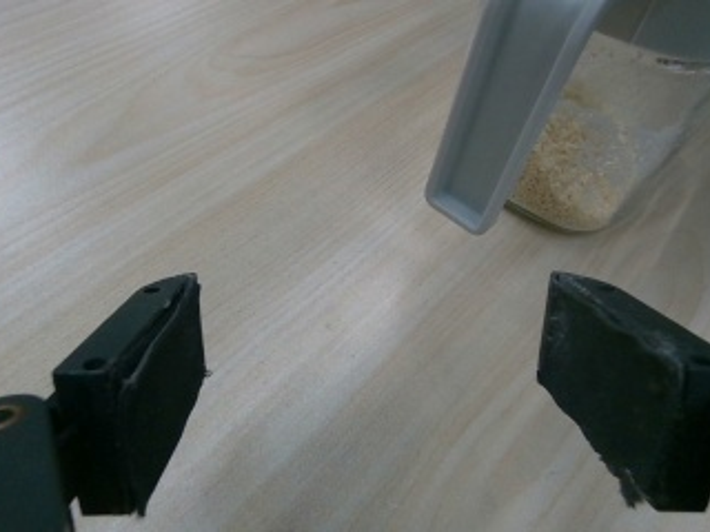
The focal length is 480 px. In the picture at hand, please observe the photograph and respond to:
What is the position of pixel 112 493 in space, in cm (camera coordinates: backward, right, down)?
(-6.6, -3.4, 3.2)

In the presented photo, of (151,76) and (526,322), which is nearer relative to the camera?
(526,322)

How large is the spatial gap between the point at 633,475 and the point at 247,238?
0.125 meters

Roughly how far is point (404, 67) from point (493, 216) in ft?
0.393

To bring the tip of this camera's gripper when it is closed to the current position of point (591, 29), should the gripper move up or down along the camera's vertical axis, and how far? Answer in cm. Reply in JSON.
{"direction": "up", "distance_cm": 5.7}

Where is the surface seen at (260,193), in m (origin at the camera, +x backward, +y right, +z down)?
(-0.172, -0.034, -0.026)

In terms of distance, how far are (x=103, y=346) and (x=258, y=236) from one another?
0.096 m

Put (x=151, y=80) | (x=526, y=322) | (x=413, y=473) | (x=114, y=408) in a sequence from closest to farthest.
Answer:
(x=114, y=408) → (x=413, y=473) → (x=526, y=322) → (x=151, y=80)

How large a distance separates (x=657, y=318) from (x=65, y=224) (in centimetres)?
16.7

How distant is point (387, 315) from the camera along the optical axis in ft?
0.487

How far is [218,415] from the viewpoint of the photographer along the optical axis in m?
0.127

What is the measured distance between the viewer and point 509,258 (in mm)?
165

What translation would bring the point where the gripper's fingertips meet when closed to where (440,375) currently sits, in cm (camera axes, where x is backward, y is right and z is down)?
(-2.5, 1.9, 2.4)

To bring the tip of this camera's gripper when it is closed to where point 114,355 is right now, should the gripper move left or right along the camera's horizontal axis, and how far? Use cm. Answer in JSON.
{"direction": "left", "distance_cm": 3.8}

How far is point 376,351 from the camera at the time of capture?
5.56 inches

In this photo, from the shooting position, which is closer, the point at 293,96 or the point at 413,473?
the point at 413,473

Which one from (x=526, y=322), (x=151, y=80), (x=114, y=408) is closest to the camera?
(x=114, y=408)

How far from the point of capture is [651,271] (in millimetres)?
166

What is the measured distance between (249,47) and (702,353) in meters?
0.219

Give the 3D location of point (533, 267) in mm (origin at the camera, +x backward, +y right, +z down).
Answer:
(-164, 60, 0)

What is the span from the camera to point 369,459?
0.406ft

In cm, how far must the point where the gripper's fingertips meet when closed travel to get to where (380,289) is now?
4.0

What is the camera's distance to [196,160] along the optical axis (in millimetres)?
179

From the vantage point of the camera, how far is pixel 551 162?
0.152 m

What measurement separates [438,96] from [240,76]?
0.288 feet

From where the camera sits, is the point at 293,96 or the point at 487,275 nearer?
the point at 487,275

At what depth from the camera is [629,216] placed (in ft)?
0.591
